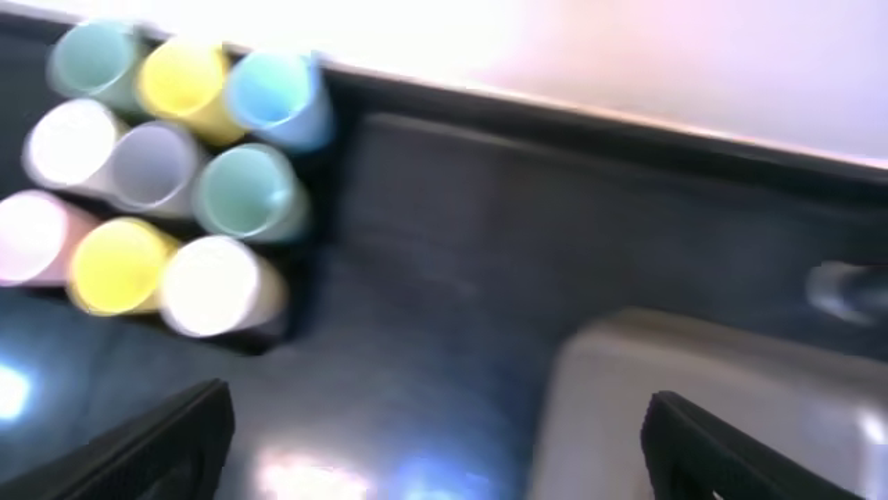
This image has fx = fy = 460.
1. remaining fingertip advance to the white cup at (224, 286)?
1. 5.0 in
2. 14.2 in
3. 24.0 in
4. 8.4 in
4
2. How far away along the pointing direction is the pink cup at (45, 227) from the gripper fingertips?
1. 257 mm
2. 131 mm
1
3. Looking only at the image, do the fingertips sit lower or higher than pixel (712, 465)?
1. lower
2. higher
2
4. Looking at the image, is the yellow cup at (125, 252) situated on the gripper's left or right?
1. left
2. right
1
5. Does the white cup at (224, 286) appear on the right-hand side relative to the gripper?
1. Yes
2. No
2
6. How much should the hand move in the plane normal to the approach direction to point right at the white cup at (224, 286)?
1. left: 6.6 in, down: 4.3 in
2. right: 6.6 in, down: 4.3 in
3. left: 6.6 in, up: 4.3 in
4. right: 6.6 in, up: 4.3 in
1
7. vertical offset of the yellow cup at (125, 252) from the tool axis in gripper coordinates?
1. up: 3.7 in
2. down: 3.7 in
2
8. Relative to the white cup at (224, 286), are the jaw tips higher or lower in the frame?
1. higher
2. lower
2
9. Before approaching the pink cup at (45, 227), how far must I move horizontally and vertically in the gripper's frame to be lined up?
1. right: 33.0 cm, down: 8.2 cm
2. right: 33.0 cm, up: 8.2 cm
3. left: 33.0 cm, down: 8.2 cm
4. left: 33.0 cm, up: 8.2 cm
3
